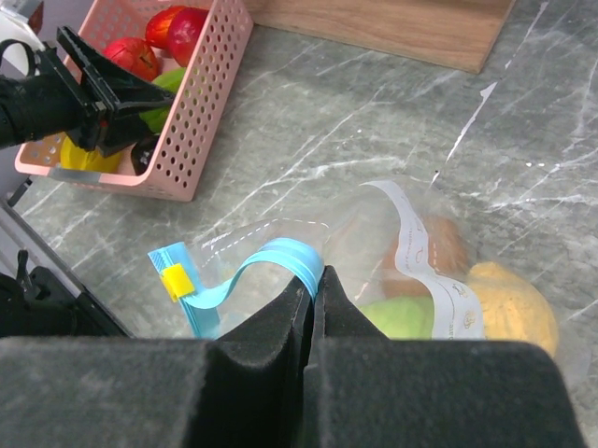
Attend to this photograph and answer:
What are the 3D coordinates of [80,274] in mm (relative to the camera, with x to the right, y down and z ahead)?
(-267, 63, 521)

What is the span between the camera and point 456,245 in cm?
34.9

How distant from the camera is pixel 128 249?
0.504m

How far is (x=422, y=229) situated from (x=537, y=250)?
0.099 metres

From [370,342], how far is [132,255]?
1.673 ft

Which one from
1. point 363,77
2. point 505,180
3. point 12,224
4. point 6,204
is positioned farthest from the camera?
point 6,204

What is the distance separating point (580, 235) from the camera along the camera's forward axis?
0.321 meters

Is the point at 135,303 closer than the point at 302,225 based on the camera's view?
No

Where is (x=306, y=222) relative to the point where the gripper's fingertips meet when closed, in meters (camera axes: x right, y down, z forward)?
(0.001, -0.019, 0.273)

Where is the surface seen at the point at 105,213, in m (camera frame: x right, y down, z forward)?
(-0.247, -0.014, 0.541)

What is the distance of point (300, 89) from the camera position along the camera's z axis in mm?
488

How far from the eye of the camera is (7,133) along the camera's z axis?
1.263ft

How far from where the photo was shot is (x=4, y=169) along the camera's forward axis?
25.47 inches

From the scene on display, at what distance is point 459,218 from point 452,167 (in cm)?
5.4

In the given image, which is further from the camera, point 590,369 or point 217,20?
point 217,20

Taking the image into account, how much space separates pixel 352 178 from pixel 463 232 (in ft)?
0.412

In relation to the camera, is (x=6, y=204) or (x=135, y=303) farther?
(x=6, y=204)

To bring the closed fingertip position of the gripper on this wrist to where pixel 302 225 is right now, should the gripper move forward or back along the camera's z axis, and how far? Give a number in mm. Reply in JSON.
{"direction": "forward", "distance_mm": 274}

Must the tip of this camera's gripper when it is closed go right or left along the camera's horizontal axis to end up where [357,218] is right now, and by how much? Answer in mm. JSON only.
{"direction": "right", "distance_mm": 52}

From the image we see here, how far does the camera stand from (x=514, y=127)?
1.225 feet

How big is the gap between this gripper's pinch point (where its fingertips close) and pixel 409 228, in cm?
23.2

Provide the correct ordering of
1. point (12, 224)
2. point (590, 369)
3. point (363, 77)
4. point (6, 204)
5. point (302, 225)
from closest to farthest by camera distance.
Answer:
point (590, 369) < point (302, 225) < point (363, 77) < point (12, 224) < point (6, 204)

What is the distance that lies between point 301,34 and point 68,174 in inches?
12.66

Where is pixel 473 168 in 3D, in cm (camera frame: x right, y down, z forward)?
(16.7, -5.3, 37.5)

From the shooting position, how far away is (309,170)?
0.445 metres

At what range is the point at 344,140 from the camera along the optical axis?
441 mm
